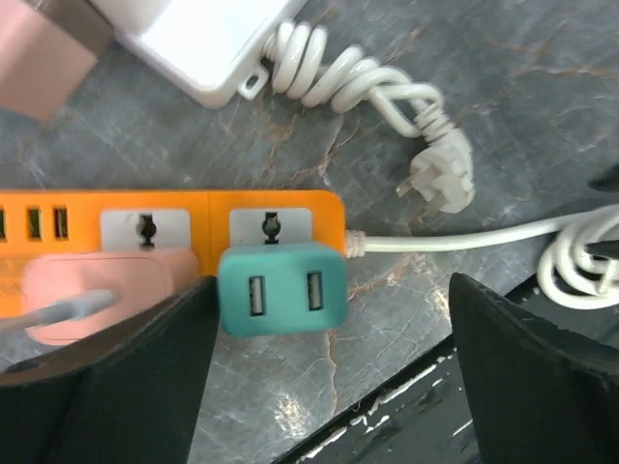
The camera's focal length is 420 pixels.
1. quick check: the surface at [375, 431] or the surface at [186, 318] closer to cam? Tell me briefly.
The surface at [186, 318].
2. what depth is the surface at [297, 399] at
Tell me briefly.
Somewhere near 20.9 centimetres.
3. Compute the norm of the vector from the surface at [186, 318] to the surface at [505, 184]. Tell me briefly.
It's about 17.7 centimetres.
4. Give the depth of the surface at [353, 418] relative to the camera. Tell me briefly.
21.3 centimetres from the camera.
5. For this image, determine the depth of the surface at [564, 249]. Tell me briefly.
It's about 20.8 centimetres away.
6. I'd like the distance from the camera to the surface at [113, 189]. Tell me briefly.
About 20.0 centimetres.
